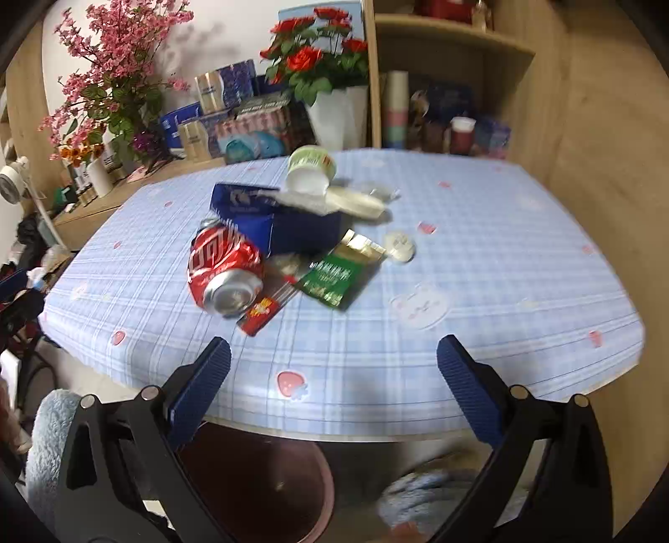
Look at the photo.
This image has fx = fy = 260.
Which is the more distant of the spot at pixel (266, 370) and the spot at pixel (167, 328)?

the spot at pixel (167, 328)

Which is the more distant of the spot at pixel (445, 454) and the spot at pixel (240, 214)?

the spot at pixel (445, 454)

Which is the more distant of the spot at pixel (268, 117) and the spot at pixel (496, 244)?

the spot at pixel (268, 117)

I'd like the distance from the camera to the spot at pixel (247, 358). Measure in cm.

23.0 cm

